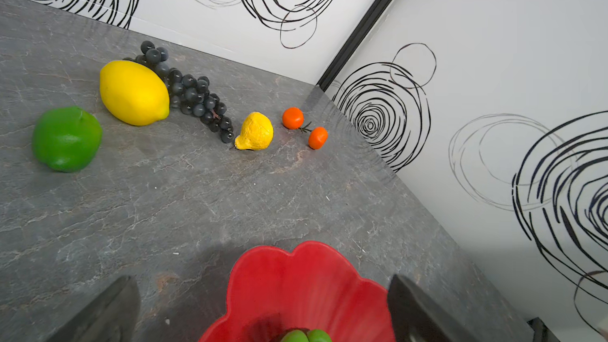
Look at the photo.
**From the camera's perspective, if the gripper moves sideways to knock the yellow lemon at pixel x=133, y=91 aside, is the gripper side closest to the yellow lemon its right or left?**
left

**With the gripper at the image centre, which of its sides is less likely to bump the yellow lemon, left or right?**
right

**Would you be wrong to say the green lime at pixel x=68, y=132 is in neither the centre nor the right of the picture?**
no

